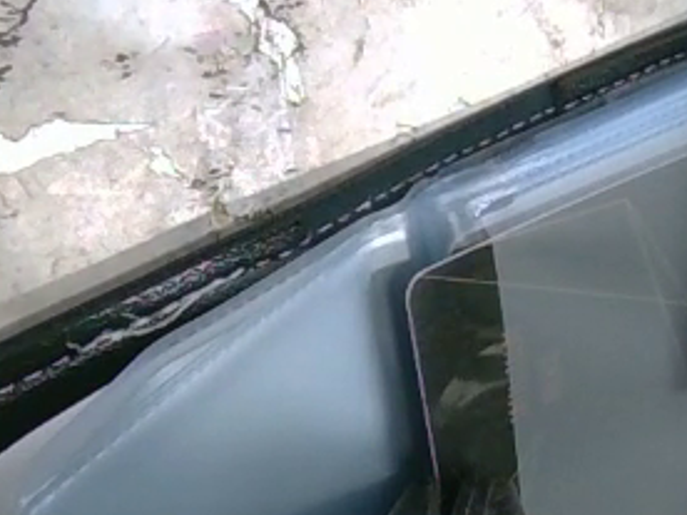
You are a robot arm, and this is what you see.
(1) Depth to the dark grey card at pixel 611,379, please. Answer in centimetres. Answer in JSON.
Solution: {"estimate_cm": 15.7}
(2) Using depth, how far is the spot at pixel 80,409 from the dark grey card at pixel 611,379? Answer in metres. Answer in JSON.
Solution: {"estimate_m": 0.078}
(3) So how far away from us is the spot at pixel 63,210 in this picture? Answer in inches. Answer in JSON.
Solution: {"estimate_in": 4.7}
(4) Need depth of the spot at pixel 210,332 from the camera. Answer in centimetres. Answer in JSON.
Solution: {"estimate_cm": 12.5}
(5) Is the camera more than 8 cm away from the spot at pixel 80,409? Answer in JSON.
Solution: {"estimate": true}
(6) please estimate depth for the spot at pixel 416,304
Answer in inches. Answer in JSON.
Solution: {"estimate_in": 5.4}
